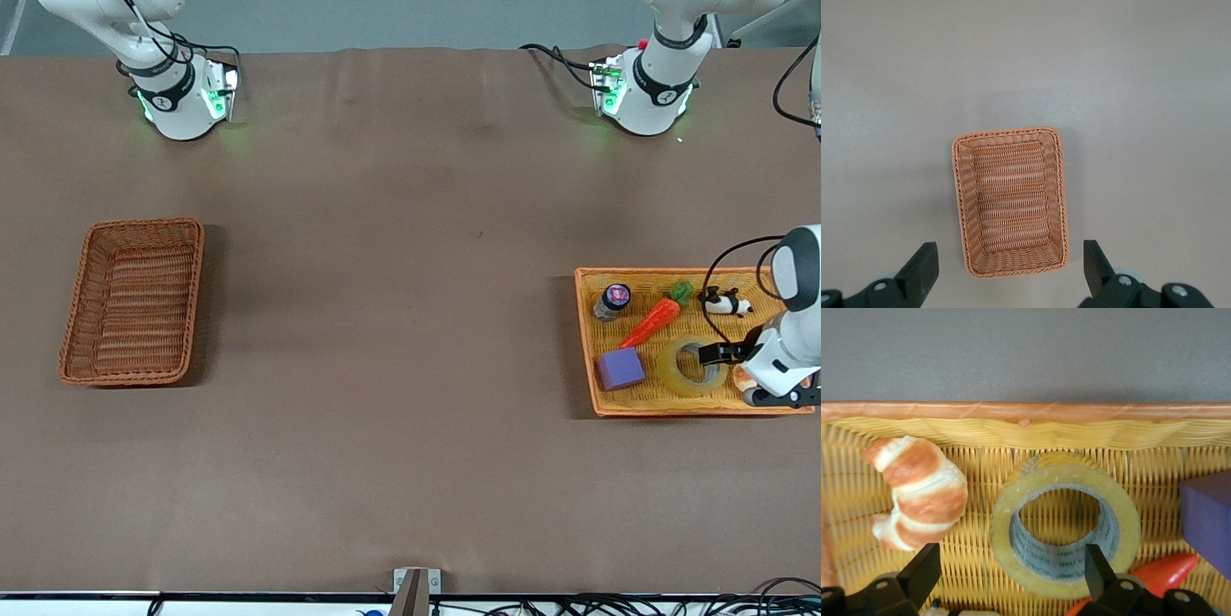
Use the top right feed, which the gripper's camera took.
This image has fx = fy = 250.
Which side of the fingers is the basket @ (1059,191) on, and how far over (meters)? right: 0.087 meters
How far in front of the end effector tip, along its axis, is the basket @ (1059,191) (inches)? 15.5 inches
